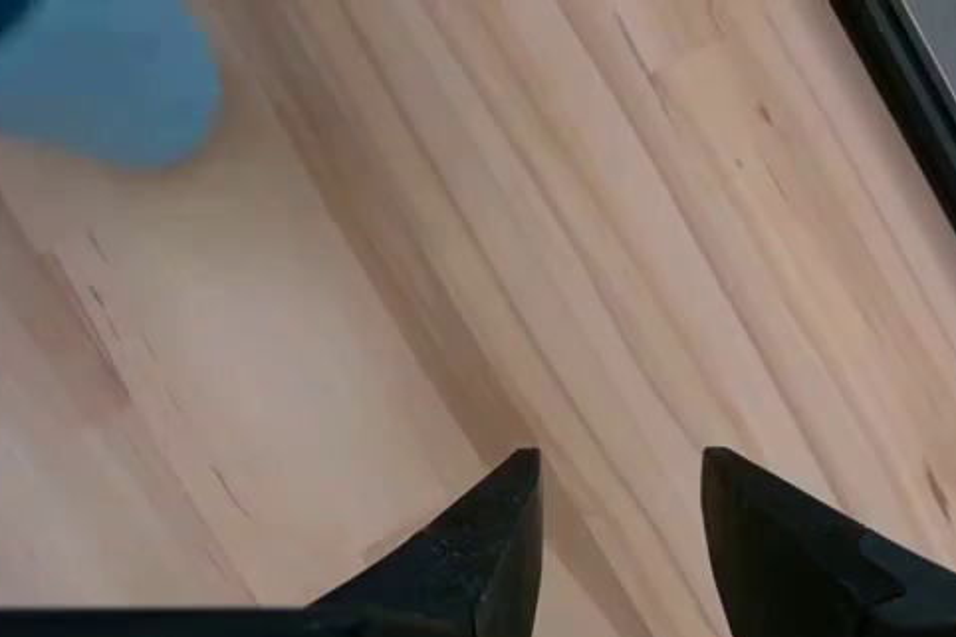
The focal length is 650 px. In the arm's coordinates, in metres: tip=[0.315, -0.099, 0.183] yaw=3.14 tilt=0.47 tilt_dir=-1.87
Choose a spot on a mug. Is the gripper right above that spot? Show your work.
Mug: at (82, 76)
Spot straight below the gripper: (531, 436)
Offset right in the picture ≈ -0.145 m
Offset up in the picture ≈ 0.112 m
Picture right, in the arm's axes = (cos(yaw), sin(yaw)) = (cos(3.14), sin(3.14)) = (-1.000, 0.002)
Picture up, in the arm's axes = (-sin(yaw), cos(yaw)) = (-0.002, -1.000)
Move = offset right × picture right + offset up × picture up = -0.145 × (-1.000, 0.002) + 0.112 × (-0.002, -1.000) = (0.145, -0.112) m
Goal = tip + move = (0.315, -0.099) + (0.145, -0.112) = (0.460, -0.211) m
Length of the move = √(0.145² + (-0.112)²) = 0.183 m
Lined up (within 0.02 m)? 0.183 ≥ 0.02, so no
